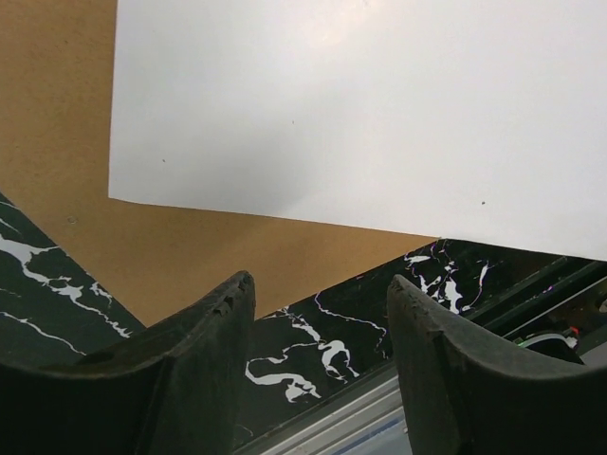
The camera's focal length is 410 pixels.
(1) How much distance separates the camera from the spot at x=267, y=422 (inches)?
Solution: Maybe 12.2 inches.
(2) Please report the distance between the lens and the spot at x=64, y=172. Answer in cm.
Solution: Estimated at 16.5 centimeters.
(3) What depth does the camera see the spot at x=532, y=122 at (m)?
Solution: 0.197 meters or so.
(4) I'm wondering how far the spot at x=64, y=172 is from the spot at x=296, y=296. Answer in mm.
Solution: My estimate is 129 millimeters.
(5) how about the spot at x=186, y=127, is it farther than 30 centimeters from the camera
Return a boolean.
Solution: false
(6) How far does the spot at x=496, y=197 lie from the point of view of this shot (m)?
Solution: The spot at x=496, y=197 sits about 0.221 meters away.
